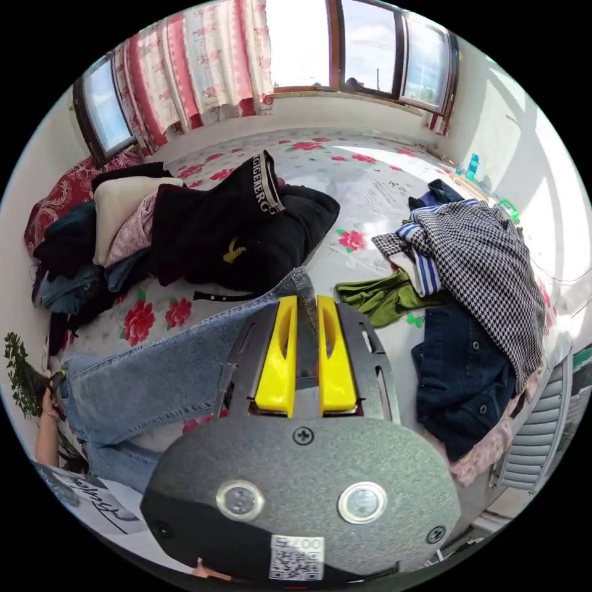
Prompt: For this photo, is the spot at (148, 232) or the spot at (206, 173) closer to the camera?
Response: The spot at (148, 232)

Prompt: What's the camera depth reading for the spot at (449, 301) in millimeters?
Response: Roughly 319 millimetres

Prompt: Checking: how far is the spot at (200, 298) from my camera right now in millimeters?
Response: Roughly 381 millimetres

Prompt: what is the distance from camera to the spot at (302, 149) minus the distance to the spot at (304, 189)
Measure in millimeters.
Response: Roughly 378 millimetres

Prompt: Where along the depth axis is the spot at (201, 226), counting from the camera in millimeters?
Response: Roughly 280 millimetres

